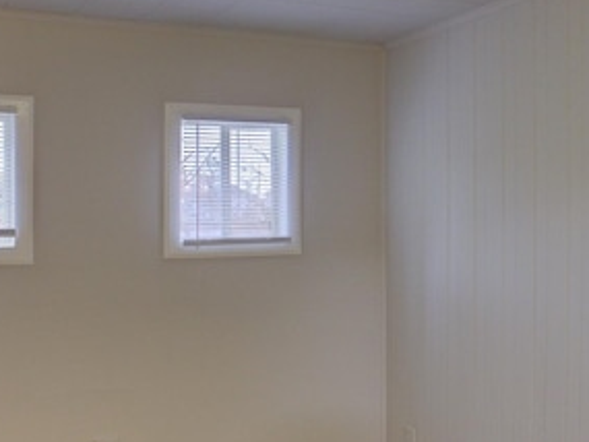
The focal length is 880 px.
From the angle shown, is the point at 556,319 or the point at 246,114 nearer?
the point at 556,319

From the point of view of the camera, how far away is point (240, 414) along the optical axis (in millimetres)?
4617

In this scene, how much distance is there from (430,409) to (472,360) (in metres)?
0.47

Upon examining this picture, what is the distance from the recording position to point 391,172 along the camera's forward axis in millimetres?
4907

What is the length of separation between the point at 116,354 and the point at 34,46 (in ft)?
4.93

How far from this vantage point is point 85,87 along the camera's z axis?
4.32m

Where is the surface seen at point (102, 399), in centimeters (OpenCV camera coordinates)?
(-92, 87, 432)

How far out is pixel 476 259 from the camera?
4220mm

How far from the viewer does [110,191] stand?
14.3 feet

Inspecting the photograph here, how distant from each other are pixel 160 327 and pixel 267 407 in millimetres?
732

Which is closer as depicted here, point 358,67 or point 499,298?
point 499,298

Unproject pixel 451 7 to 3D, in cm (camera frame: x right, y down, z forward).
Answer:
(74, -100, 411)

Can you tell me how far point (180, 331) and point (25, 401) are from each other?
0.79 metres

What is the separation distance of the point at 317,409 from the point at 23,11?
248cm

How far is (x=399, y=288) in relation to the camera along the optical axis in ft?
15.9

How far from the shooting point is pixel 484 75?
164 inches

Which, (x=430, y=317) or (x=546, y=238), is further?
(x=430, y=317)

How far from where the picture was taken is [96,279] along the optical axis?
4.32 metres

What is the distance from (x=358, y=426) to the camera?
489 centimetres

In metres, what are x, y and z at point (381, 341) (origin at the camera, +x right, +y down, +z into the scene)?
(0.49, 0.69, 4.95)

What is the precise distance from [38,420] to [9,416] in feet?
0.43
